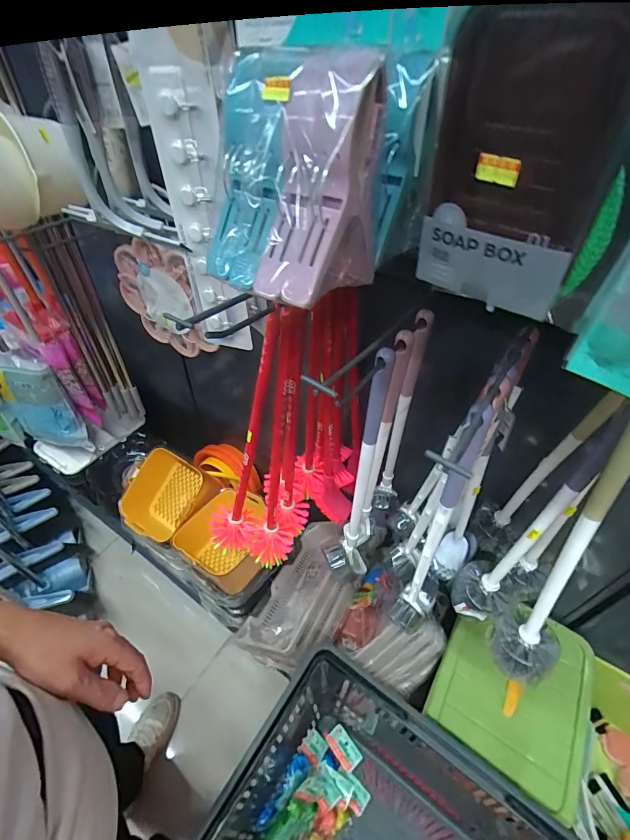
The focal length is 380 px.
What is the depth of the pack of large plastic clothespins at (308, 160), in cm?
27.5
